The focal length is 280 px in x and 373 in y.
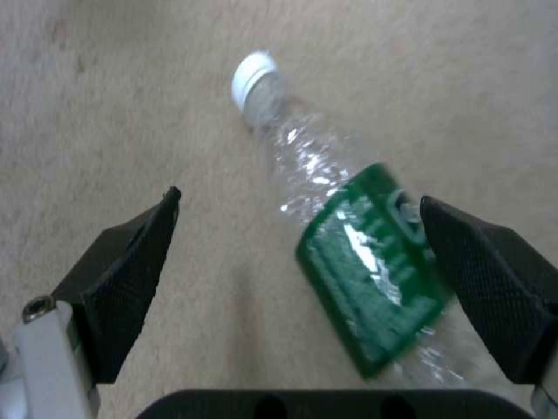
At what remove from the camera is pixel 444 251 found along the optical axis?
10.6cm

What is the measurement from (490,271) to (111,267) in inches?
4.30

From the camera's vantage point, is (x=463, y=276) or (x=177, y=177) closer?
(x=463, y=276)

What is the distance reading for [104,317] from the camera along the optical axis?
2.88 inches

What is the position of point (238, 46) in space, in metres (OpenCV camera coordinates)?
(-0.032, -0.094, 0.217)

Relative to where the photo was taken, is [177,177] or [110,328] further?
[177,177]

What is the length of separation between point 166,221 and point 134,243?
2.2 cm

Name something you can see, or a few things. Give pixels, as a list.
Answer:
- clear green-labelled bottle [361, 273]

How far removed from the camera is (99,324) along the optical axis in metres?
0.071

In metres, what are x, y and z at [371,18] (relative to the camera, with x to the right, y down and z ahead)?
(0.073, -0.115, 0.226)

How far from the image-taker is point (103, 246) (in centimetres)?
8.6

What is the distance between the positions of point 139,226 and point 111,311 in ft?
0.079

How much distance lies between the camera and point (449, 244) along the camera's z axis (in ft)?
0.337

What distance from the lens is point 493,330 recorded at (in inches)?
3.24

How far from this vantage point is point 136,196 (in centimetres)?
18.6

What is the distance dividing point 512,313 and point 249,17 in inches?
8.72

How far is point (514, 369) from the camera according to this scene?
0.075 metres
